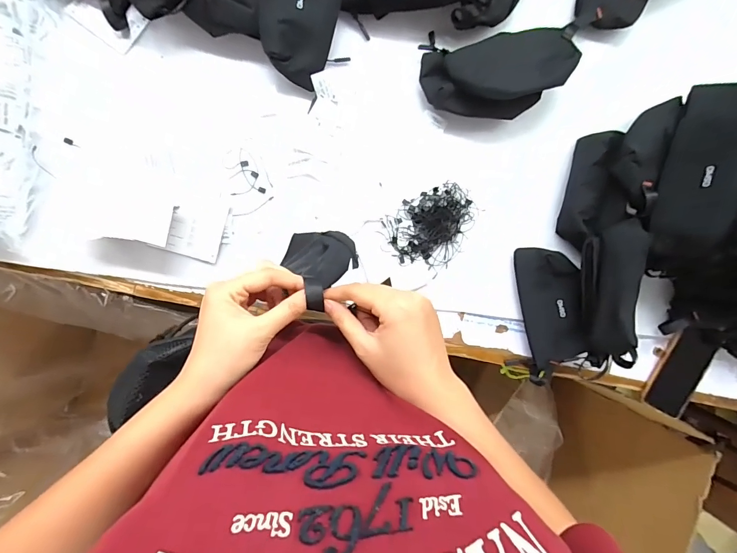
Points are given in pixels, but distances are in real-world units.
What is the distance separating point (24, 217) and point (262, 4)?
0.415 metres

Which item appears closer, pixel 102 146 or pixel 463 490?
pixel 463 490

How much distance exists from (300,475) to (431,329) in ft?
0.493

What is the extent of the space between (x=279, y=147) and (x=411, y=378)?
395 mm

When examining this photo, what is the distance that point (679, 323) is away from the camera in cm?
57.5

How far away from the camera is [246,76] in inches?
20.72

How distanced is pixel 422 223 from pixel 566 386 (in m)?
0.963

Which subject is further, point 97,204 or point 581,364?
point 581,364

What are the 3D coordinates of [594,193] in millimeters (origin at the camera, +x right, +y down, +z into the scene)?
(332, -121, 530)

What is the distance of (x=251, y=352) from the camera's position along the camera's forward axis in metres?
0.284

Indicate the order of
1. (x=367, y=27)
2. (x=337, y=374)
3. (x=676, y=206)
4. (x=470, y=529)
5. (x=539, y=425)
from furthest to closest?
(x=539, y=425), (x=367, y=27), (x=676, y=206), (x=337, y=374), (x=470, y=529)

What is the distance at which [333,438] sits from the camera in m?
0.234

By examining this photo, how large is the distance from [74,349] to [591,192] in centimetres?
127.3

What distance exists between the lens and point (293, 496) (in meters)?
0.174

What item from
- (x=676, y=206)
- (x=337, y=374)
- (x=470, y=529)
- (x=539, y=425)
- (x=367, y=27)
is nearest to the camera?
(x=470, y=529)

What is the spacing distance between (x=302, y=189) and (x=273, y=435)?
38.6cm

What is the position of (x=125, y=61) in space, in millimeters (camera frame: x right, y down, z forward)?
(-346, -307, 515)

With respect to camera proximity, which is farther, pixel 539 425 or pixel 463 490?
pixel 539 425

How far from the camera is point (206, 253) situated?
517 mm

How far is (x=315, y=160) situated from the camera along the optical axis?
527 mm

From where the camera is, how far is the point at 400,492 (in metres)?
0.186

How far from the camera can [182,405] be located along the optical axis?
0.886ft

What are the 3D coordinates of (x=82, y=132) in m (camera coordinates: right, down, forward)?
(-0.398, -0.200, 0.503)
